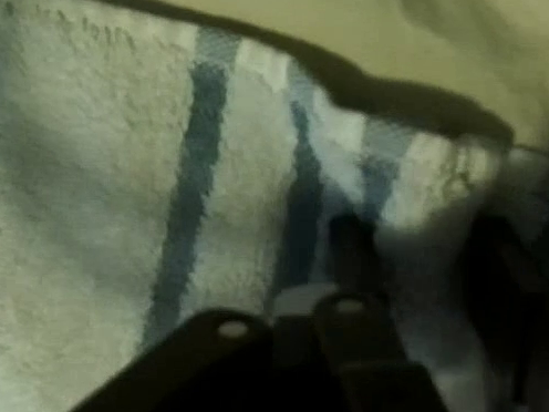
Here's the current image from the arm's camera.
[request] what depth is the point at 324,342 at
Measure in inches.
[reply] 4.7 in
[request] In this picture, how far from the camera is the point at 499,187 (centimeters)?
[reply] 15.6 cm
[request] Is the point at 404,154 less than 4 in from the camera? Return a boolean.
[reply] false
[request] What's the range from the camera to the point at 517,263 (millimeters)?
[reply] 145 mm
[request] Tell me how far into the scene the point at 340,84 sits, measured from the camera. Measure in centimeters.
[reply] 16.5 cm
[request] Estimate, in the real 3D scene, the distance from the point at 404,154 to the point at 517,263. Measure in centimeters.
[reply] 2.8 cm
